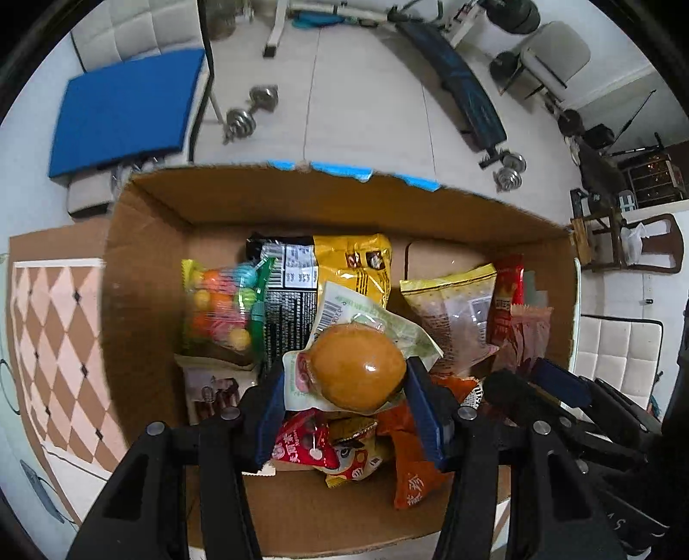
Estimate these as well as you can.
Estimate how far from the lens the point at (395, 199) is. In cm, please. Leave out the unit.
15.0
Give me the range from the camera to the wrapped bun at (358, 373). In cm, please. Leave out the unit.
9.6
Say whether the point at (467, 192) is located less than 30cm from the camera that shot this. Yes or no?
Yes.
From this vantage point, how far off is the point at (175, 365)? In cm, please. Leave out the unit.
17.3
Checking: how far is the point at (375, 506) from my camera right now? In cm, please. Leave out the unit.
17.2
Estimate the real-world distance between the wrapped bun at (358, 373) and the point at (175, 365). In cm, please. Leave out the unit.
16.3
